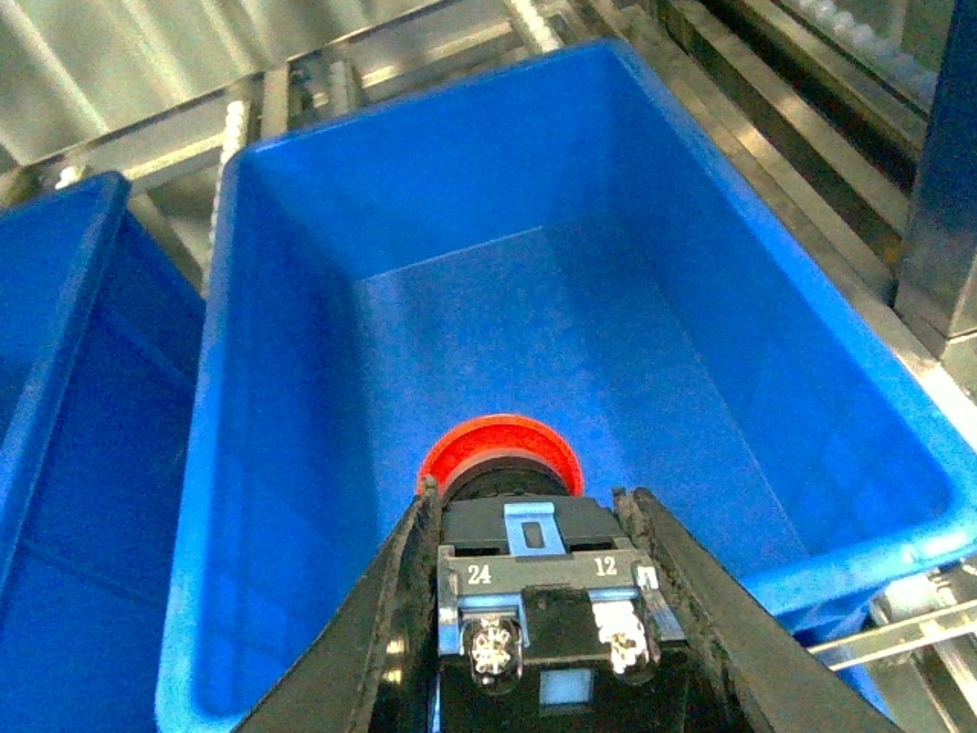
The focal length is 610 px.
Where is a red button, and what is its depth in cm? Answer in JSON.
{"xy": [503, 449], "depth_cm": 12.0}
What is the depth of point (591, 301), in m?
0.533
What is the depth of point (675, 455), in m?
0.420
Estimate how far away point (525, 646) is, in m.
0.068
